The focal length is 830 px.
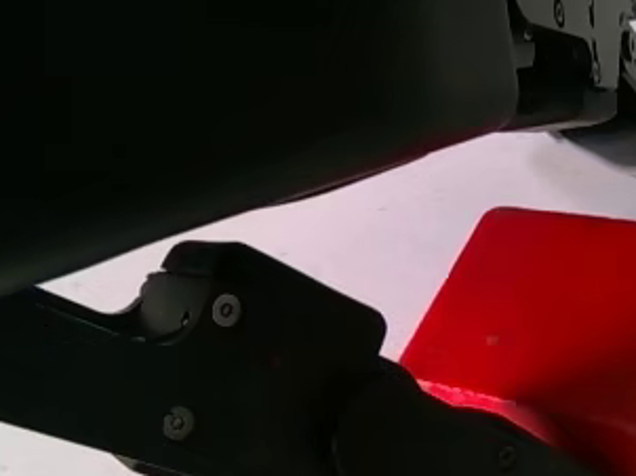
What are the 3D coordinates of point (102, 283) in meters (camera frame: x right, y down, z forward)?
(-0.064, 0.014, 0.261)

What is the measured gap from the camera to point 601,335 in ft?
0.43

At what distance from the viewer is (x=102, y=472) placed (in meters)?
0.21

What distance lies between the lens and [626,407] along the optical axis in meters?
0.12

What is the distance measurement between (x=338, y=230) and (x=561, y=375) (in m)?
0.13

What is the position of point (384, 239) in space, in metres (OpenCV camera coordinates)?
(0.019, 0.000, 0.238)

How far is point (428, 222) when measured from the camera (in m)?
0.24

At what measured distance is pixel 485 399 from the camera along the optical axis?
13.2cm

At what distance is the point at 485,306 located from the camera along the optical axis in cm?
14.5

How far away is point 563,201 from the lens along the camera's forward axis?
0.23 metres

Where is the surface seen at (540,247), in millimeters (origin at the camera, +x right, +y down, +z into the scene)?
(42, 2, 151)

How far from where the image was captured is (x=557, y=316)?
138mm

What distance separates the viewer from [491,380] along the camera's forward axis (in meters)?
0.13
